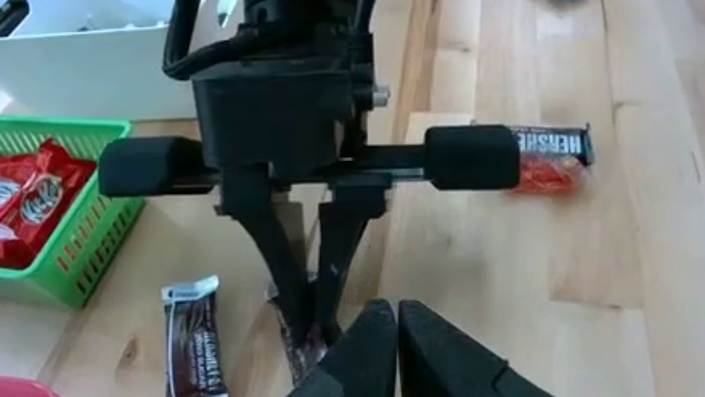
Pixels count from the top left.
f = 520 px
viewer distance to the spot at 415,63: 406 mm
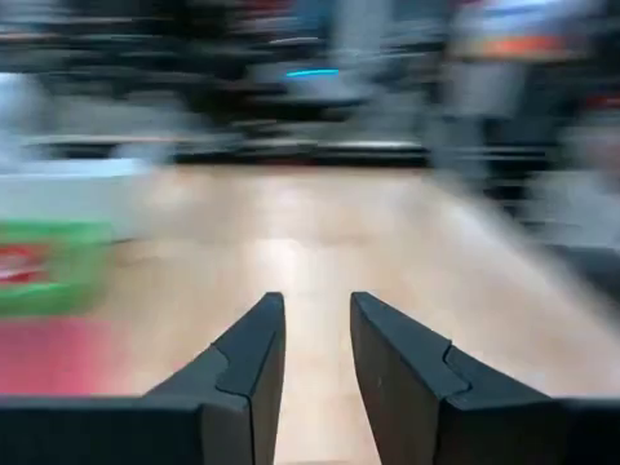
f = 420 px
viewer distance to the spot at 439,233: 508 mm
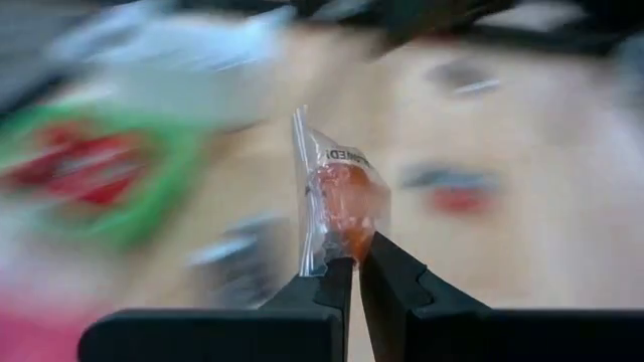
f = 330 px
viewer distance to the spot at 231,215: 289 mm
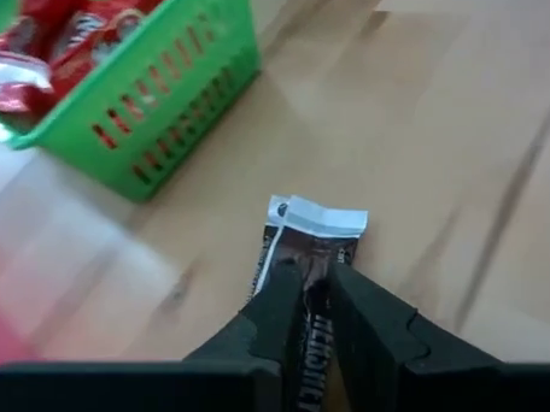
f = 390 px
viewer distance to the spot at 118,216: 169 mm
